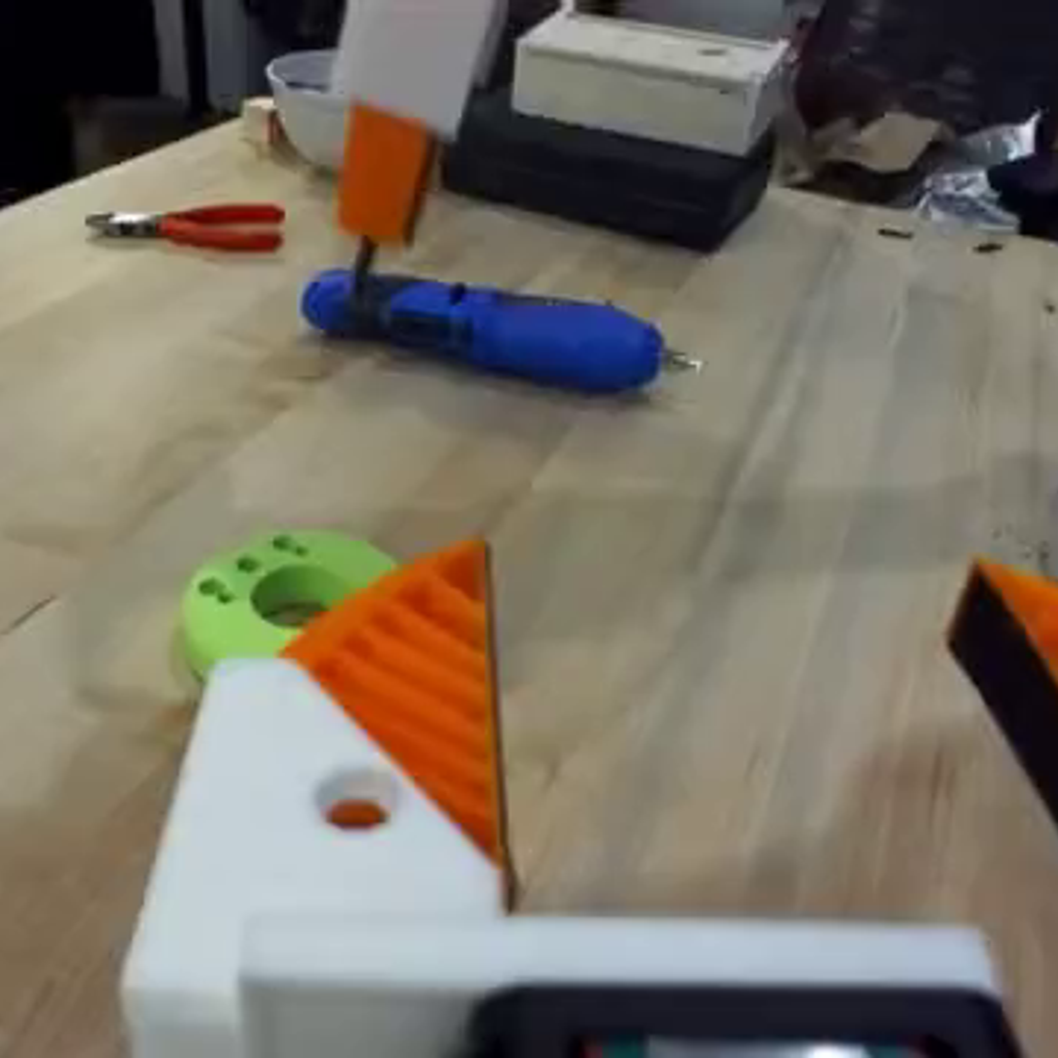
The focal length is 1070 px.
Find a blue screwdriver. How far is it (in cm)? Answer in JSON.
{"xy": [580, 348], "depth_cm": 56.5}
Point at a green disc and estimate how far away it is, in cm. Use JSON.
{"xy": [280, 577], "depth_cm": 41.5}
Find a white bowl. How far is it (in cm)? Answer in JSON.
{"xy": [304, 98], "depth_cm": 78.0}
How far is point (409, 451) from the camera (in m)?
0.529
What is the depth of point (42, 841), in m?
0.329
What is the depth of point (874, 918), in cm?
33.2
